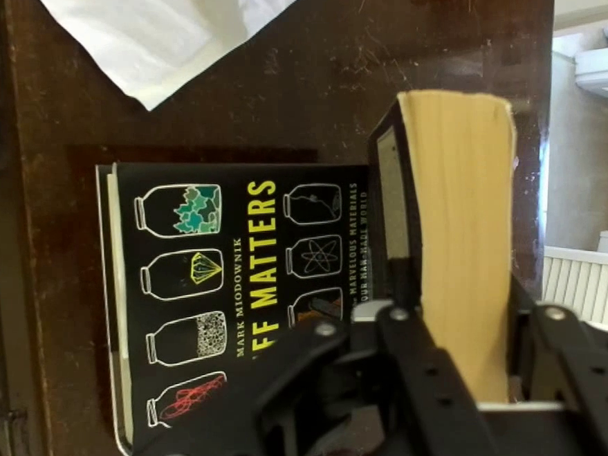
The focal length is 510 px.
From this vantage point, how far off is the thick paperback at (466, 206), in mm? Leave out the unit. 129
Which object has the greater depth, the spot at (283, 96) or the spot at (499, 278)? spot at (283, 96)
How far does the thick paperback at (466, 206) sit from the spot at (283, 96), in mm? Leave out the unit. 217
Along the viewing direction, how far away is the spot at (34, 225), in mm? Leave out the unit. 249
